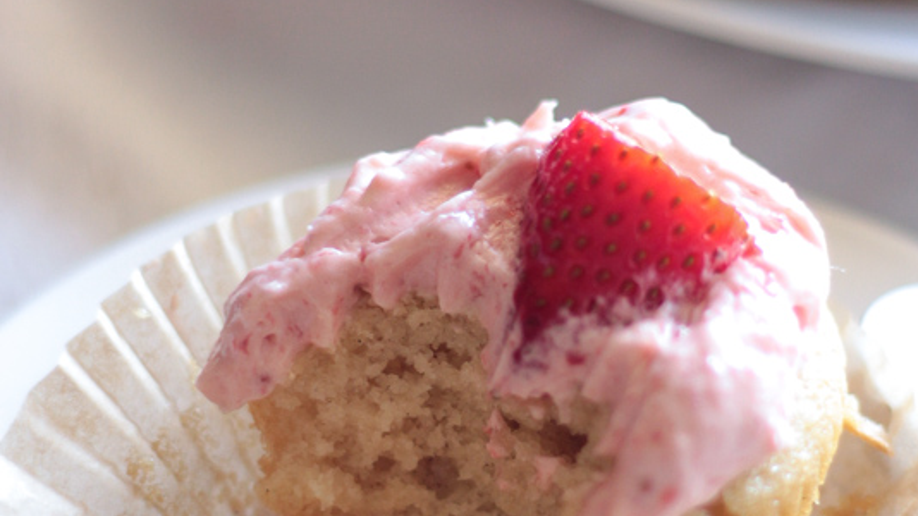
Query: Find the true width of the red strawberry at (616, 229). A rough figure will do. Say it as you would aloud.
Result: two centimetres
Query: How far is the red strawberry at (616, 229) away from the cupcake at (549, 386)? A rough figure will do. Say it as you would aloud.
Result: two centimetres
